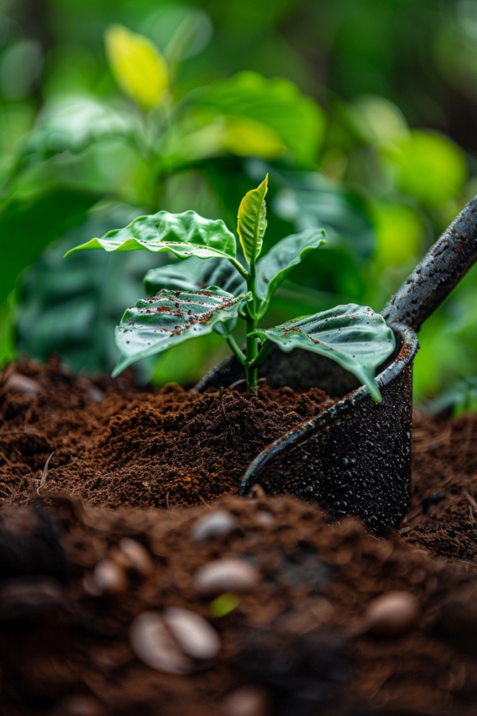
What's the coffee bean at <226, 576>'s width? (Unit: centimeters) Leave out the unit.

0.8

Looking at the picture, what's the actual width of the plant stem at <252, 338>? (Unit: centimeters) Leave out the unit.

0.3

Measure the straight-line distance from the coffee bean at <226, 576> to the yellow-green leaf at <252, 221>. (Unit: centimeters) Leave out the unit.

11.5

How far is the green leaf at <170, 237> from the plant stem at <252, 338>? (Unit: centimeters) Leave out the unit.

4.3

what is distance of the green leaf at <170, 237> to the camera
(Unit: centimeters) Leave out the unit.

24.5

